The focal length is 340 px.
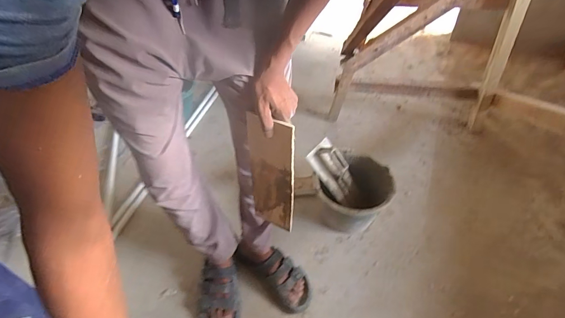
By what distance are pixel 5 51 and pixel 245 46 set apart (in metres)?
0.414

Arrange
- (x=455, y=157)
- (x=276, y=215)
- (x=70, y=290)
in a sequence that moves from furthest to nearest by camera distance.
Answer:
1. (x=455, y=157)
2. (x=276, y=215)
3. (x=70, y=290)

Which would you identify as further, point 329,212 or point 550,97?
point 550,97

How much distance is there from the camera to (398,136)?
1481 millimetres

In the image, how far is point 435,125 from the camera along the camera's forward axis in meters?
1.478

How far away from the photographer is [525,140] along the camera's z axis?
142.1cm

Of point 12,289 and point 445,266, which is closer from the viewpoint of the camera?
point 12,289

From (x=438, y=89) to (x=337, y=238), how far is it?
0.752 meters

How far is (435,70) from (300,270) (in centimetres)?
129.2

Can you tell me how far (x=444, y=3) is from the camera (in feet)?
3.389

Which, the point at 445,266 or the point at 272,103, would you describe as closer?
the point at 272,103

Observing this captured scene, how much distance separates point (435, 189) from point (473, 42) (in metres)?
1.036

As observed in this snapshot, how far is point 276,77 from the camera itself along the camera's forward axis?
1.903 ft

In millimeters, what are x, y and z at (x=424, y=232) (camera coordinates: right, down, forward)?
(469, 243, 1119)

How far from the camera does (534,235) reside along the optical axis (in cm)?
109.8

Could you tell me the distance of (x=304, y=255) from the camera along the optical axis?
41.13 inches

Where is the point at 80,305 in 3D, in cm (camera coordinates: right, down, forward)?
(-19.5, 14.1, 31.4)

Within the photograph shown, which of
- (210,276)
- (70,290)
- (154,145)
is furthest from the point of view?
(210,276)

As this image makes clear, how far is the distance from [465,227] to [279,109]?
87.9 cm

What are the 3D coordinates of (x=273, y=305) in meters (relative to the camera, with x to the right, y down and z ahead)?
(-0.025, 0.406, 0.921)

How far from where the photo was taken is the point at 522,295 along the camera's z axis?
0.956 metres

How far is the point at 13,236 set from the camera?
1083 mm

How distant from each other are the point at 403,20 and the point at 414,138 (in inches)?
21.22
